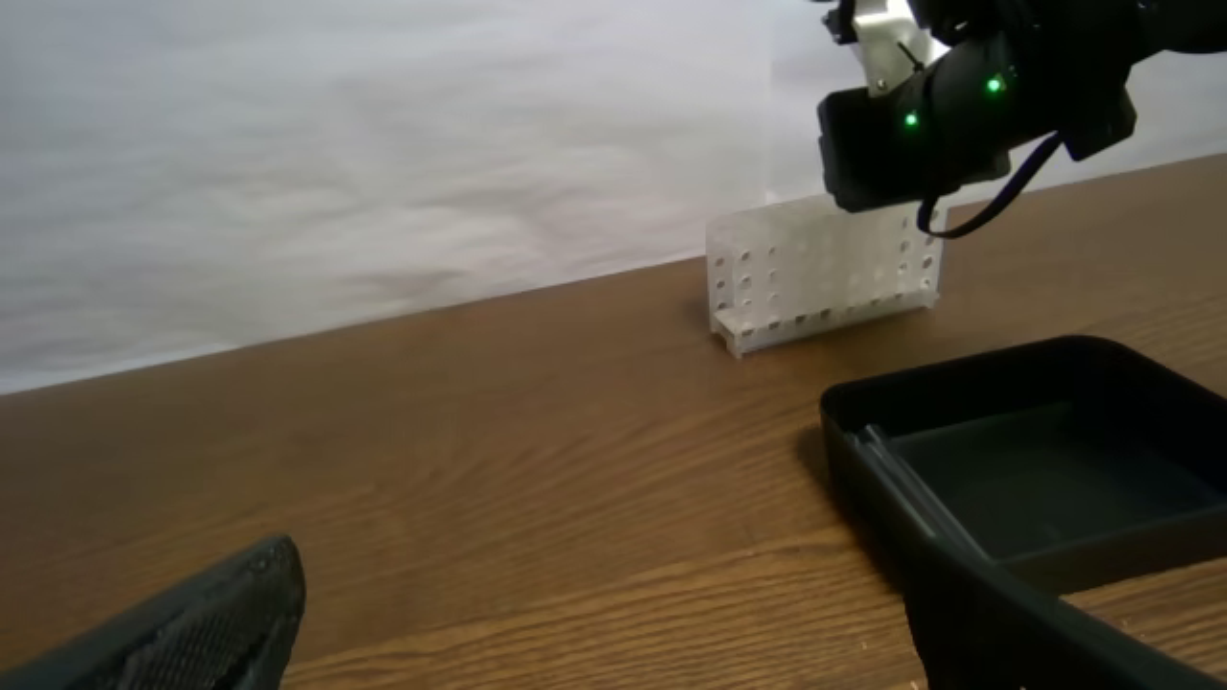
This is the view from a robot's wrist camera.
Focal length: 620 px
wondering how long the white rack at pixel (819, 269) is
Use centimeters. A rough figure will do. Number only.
17
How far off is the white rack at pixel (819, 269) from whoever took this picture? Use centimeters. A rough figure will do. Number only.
46
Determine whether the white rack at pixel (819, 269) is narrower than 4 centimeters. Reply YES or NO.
NO.
